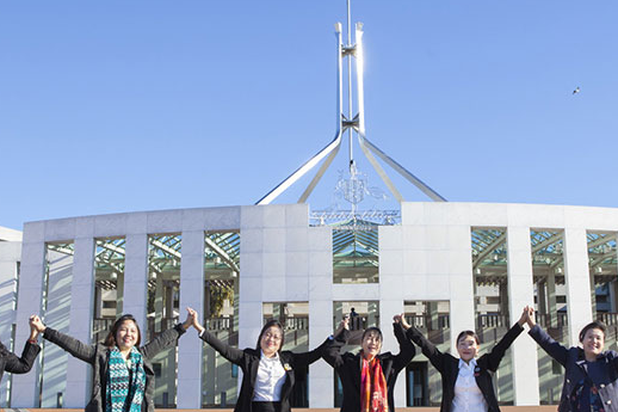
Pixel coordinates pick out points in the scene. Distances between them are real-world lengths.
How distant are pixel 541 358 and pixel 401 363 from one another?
106 ft

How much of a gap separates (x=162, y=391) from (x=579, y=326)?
2004 cm

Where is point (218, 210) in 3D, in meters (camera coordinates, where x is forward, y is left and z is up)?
(29.01, 3.56, -0.20)

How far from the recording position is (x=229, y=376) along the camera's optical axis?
37.1 metres

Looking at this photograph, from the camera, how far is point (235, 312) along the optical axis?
36984 millimetres

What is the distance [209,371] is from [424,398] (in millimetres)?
10622

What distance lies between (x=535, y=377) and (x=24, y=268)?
2118 centimetres

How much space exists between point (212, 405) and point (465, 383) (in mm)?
29884

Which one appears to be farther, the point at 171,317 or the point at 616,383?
the point at 171,317

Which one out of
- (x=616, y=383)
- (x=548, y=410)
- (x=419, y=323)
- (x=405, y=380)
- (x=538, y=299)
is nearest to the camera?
(x=616, y=383)

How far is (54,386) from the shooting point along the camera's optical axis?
3055 centimetres

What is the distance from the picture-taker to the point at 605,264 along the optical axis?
3623 centimetres

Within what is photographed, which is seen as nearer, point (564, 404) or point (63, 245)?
point (564, 404)

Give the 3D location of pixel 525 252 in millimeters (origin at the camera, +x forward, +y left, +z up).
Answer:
(28333, -8313, -1799)

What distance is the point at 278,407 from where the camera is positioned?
5322mm

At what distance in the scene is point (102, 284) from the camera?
41.4 m

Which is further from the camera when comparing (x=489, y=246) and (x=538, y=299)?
(x=538, y=299)

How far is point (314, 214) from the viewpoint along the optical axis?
94.2ft

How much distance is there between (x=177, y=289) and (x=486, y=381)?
3972cm

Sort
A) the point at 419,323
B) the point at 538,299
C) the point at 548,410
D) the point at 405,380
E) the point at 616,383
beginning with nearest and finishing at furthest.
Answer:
the point at 616,383, the point at 548,410, the point at 405,380, the point at 419,323, the point at 538,299

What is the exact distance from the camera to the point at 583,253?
2890 cm

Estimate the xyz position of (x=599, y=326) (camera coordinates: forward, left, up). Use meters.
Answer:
(5.56, -2.20, -0.91)

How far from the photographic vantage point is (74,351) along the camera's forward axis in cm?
530
